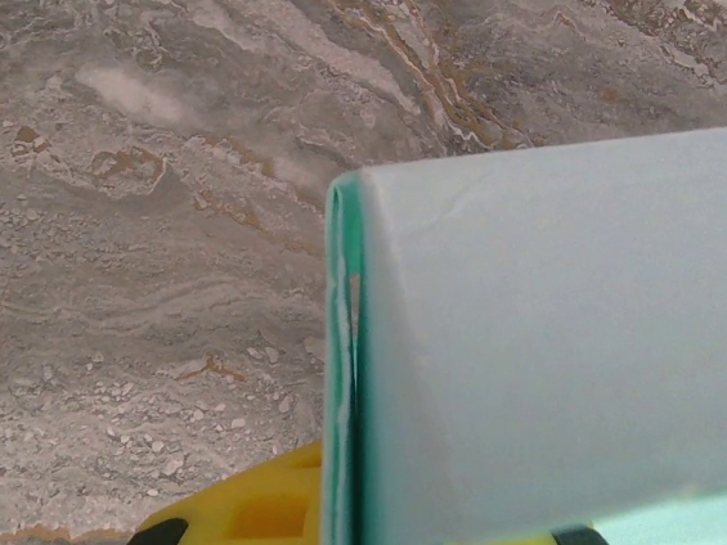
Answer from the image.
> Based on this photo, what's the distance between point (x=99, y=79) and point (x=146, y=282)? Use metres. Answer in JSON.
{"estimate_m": 0.068}
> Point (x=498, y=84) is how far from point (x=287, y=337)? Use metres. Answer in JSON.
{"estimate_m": 0.135}
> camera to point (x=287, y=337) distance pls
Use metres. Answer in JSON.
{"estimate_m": 0.168}
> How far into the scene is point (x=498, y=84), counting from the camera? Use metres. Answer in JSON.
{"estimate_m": 0.209}
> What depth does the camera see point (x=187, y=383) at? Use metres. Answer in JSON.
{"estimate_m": 0.157}
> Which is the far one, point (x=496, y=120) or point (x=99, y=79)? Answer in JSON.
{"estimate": "point (x=496, y=120)"}
